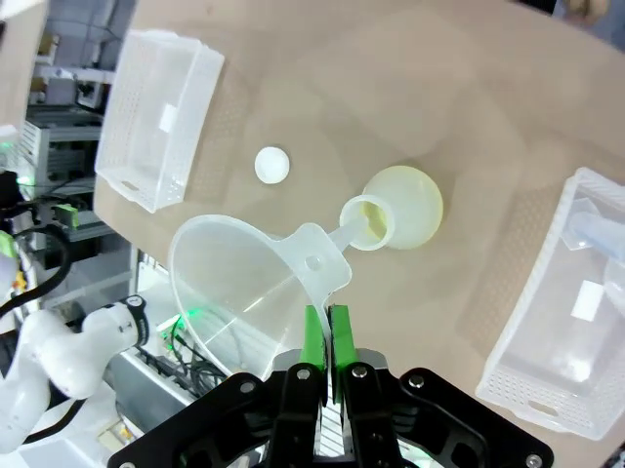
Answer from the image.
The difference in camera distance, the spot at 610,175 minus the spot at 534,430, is -8.3 cm.
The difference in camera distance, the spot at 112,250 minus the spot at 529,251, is 178.5 cm.
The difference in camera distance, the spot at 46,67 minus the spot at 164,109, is 44.5 cm.
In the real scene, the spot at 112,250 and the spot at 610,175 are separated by 254.8 cm, point to point.
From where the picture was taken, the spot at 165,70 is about 58.0 cm away.
